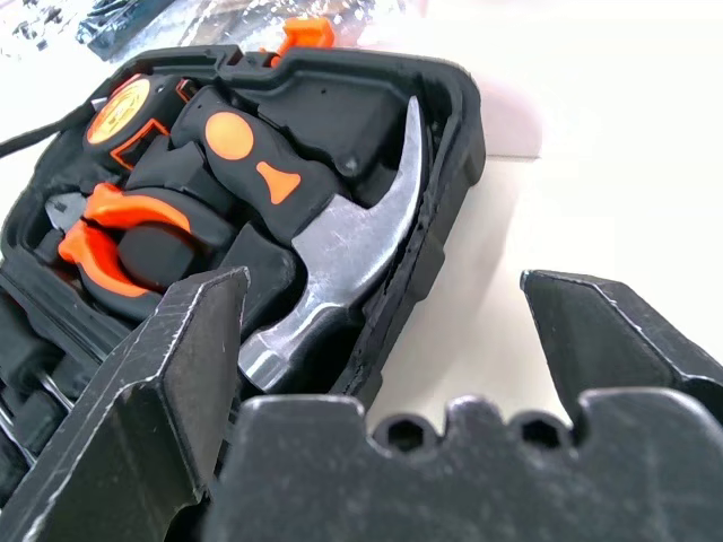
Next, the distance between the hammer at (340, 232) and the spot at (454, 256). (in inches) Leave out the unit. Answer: 1.6
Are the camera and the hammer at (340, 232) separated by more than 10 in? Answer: nope
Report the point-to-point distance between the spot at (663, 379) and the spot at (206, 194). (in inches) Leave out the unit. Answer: 6.9
